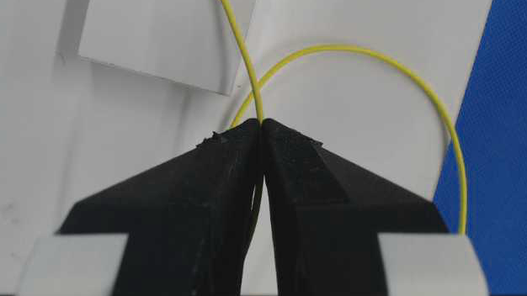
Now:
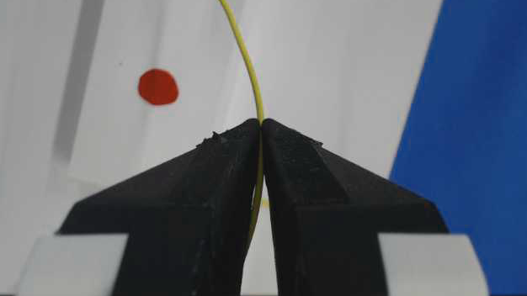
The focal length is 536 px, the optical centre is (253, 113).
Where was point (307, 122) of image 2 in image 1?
[370, 2]
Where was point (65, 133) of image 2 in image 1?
[75, 13]
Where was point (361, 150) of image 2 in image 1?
[435, 38]
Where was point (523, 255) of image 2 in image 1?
out of view
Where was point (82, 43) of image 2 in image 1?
out of view
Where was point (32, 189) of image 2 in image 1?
[33, 84]
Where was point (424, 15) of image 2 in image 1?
out of view
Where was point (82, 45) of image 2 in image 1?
out of view
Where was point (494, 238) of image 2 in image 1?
out of view
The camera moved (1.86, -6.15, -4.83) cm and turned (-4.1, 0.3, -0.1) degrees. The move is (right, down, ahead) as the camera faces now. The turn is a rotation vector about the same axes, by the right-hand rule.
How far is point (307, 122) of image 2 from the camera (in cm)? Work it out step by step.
Same point in image 1: (370, 2)
Lens distortion: small
With the camera's turn undone = (370, 2) rotated by (4.1, -0.3, 0.1) degrees = (369, -38)
Parallax in y = -38 - 122 = -160 px
Pixels from centre = -38 - 113 = -151 px
Depth = (focal length · move down - pixels from centre · move ahead) / parallax = (536 · (-6.15) - (-151) · (-4.83)) / (-160) = (-3296.4 - 729.33) / (-160) = -4025.73 / (-160) = 25.2 cm
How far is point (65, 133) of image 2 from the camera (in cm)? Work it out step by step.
Same point in image 1: (75, 13)
Lens distortion: small
With the camera's turn undone = (75, 13) rotated by (4.1, -0.3, 0.1) degrees = (69, -28)
Parallax in y = -28 - 133 = -161 px
Pixels from centre = -28 - 113 = -141 px
Depth = (focal length · move down - pixels from centre · move ahead) / parallax = (536 · (-6.15) - (-141) · (-4.83)) / (-161) = (-3296.4 - 681.03) / (-161) = -3977.43 / (-161) = 24.7 cm
